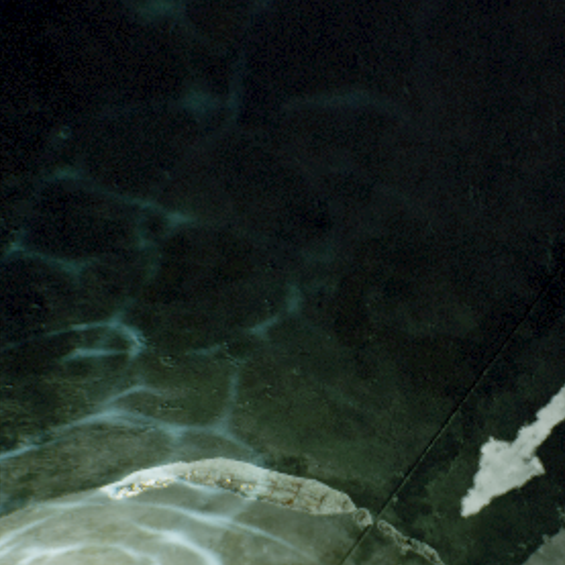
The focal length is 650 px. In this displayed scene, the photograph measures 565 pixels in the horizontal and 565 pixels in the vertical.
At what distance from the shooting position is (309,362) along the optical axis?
3.75 m

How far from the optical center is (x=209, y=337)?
11.7 feet

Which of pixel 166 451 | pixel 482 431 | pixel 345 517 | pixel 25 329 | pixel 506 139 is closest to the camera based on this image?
pixel 506 139

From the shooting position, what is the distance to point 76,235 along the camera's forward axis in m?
2.89

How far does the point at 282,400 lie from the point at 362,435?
564 millimetres

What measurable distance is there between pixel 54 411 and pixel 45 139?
1.53 m

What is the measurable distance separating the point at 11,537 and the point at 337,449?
2.00 meters

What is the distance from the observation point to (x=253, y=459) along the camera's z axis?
171 inches

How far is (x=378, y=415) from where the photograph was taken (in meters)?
3.92

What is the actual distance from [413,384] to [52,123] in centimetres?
219

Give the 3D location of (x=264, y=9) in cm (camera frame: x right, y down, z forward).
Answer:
(-3, -91, 253)

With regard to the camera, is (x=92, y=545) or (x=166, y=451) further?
(x=92, y=545)

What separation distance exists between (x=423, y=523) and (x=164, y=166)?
9.46ft

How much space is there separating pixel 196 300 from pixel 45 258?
0.72 meters

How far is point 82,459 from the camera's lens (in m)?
3.94

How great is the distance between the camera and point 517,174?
2886 millimetres

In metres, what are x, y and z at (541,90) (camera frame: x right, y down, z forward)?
(1.06, -0.77, 2.68)

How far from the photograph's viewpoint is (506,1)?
2.53 metres

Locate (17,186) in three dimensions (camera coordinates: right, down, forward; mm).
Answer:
(-881, -295, 2620)

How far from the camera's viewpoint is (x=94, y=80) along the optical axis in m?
2.50

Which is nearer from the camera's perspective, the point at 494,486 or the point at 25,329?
the point at 25,329

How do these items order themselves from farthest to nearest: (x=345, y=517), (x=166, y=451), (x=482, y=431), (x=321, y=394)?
(x=345, y=517)
(x=166, y=451)
(x=321, y=394)
(x=482, y=431)

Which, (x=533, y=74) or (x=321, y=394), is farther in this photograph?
(x=321, y=394)
